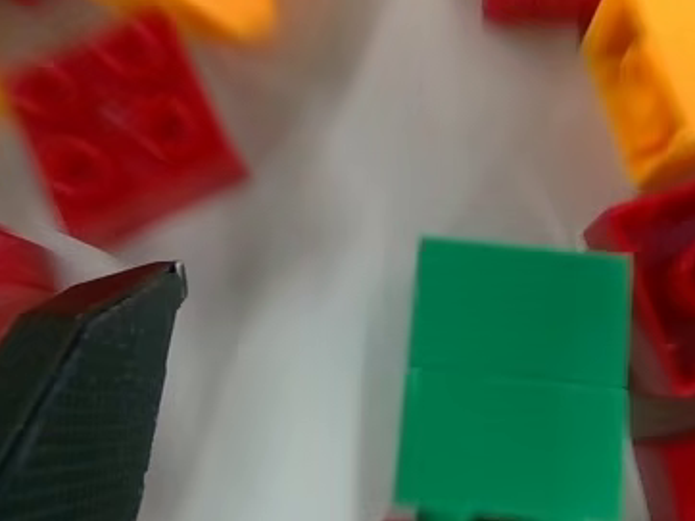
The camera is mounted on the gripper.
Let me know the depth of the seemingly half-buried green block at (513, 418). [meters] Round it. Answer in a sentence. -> From the viewpoint of this photo, the seemingly half-buried green block at (513, 418) is 0.10 m away.
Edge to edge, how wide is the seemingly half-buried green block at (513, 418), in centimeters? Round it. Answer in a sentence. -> Side to side, the width of the seemingly half-buried green block at (513, 418) is about 3 cm.
